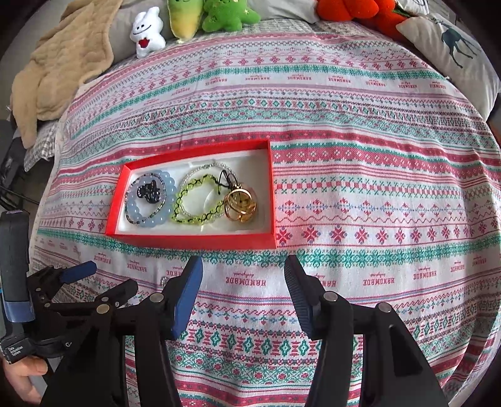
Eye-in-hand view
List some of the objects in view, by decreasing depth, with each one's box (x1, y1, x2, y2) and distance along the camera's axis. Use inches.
light blue bead bracelet: [125, 171, 177, 228]; 7.6 in
black hair claw: [137, 180, 160, 204]; 7.2 in
yellow-green bead bracelet: [171, 174, 224, 225]; 6.9 in
gold ring: [224, 185, 257, 223]; 6.5 in
red box: [105, 140, 276, 250]; 6.2 in

